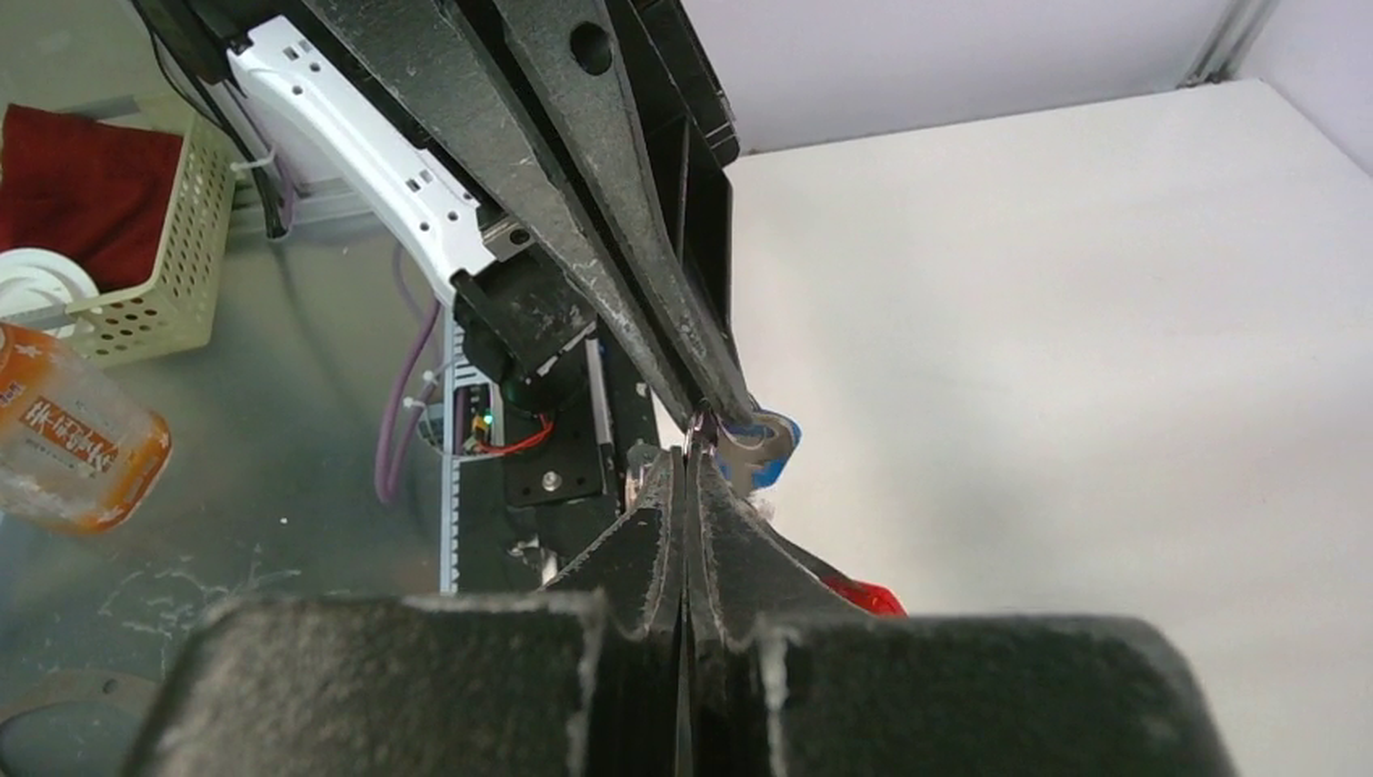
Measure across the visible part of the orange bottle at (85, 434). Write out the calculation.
Real size ≈ 12.1 cm
Edge pixels: (85, 361), (85, 531)
Size in pixels = 531 − 361 = 170 px
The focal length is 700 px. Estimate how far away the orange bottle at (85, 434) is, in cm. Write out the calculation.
Distance from the camera = focal length × real size ÷ size in pixels = 700 × 12.1 ÷ 170 = 49.8 cm
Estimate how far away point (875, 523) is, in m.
0.49
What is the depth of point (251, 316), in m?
0.62
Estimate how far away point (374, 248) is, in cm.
66.0
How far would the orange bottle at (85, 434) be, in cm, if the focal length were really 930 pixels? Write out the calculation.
Distance from the camera = focal length × real size ÷ size in pixels = 930 × 12.1 ÷ 170 = 66.2 cm
